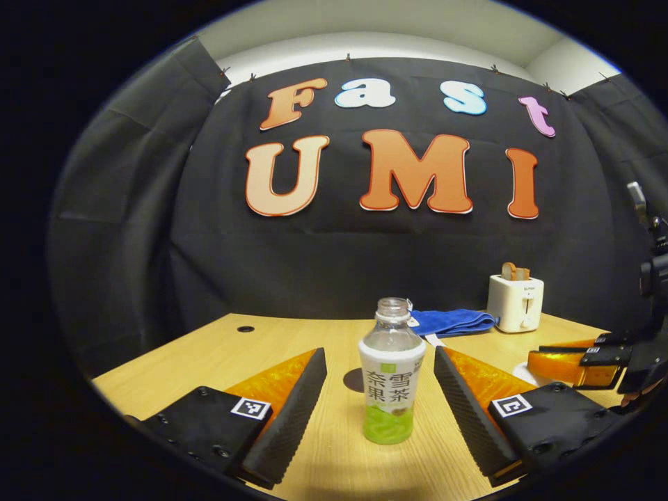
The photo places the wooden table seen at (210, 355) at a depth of 382 mm.
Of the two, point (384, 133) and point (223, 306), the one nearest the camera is point (384, 133).
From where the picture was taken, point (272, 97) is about 686 mm away.
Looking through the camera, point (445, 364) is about 100 mm away.
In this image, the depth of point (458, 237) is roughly 585 mm.
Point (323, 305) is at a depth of 655 mm.
